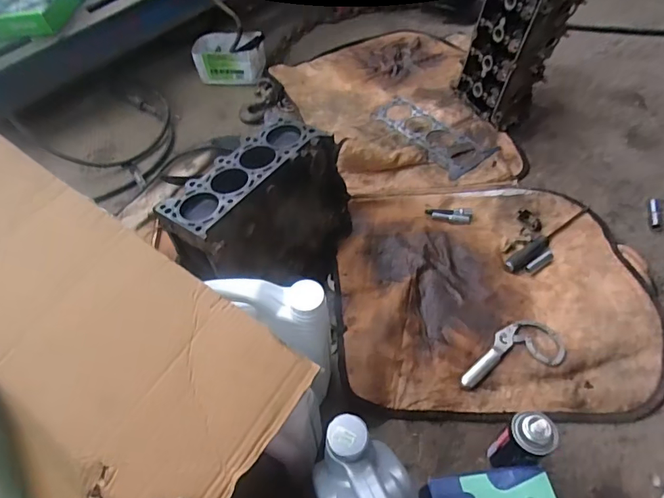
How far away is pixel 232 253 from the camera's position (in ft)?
2.595

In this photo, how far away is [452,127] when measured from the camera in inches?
48.09

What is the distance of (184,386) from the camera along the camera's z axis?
513 mm

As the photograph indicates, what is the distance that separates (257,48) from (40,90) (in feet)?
1.972

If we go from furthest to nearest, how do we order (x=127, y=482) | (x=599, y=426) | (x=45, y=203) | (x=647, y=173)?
(x=647, y=173)
(x=599, y=426)
(x=45, y=203)
(x=127, y=482)

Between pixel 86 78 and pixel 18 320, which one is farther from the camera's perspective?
pixel 86 78

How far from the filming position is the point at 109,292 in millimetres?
569

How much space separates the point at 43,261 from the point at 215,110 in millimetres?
831

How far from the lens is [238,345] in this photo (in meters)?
0.528

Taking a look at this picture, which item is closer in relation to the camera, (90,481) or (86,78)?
(90,481)

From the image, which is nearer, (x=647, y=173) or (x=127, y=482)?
(x=127, y=482)

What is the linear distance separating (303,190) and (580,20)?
1.405 m

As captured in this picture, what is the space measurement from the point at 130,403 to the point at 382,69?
3.957 ft

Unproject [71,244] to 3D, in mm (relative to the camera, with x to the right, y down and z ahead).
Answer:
(-361, -7, 604)

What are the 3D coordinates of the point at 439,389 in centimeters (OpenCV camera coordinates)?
(18.1, 24.0, 79.3)

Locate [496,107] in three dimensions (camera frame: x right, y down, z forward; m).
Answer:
(0.417, -0.361, 1.198)

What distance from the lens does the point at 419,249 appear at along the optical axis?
3.216 ft

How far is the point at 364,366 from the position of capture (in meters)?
0.788

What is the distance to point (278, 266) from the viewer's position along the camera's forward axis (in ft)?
2.863

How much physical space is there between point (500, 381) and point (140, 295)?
0.609 m

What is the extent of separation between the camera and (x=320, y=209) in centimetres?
92.0

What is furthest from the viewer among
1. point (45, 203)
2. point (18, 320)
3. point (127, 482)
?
point (45, 203)

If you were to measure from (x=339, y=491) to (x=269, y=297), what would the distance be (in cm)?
24.5
